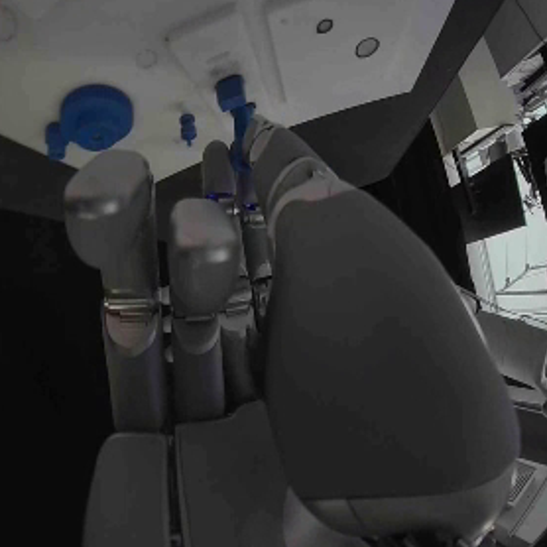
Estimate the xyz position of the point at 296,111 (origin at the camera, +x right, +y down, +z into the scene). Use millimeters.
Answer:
(22, -140, 262)

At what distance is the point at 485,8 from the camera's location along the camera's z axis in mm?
143

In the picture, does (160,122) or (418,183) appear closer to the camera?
(160,122)

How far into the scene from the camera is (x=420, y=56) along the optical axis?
203 millimetres

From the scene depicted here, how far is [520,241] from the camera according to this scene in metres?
2.632

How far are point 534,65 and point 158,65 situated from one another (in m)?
1.331

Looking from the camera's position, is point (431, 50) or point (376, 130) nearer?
point (431, 50)

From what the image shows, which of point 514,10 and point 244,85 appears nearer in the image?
point 244,85

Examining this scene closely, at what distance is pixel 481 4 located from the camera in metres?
0.138

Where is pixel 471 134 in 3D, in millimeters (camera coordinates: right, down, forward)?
(1093, -604, 1114)

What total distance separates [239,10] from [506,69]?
3.828ft

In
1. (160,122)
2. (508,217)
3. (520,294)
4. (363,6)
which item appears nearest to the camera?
(363,6)

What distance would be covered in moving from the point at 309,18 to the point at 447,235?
156.1cm

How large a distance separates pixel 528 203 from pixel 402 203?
2730 millimetres

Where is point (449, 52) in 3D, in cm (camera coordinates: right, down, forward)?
(19.0, -19.4, 20.5)

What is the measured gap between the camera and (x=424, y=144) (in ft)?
4.407

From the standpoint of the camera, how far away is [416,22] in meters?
0.158

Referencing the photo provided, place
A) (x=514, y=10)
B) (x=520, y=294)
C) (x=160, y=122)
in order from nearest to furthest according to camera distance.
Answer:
1. (x=160, y=122)
2. (x=514, y=10)
3. (x=520, y=294)

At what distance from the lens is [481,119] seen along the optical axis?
3.440ft

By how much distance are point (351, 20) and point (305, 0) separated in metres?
0.042

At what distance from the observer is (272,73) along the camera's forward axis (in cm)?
19.8

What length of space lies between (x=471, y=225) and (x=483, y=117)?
1.883 ft

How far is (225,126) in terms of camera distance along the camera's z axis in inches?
10.12
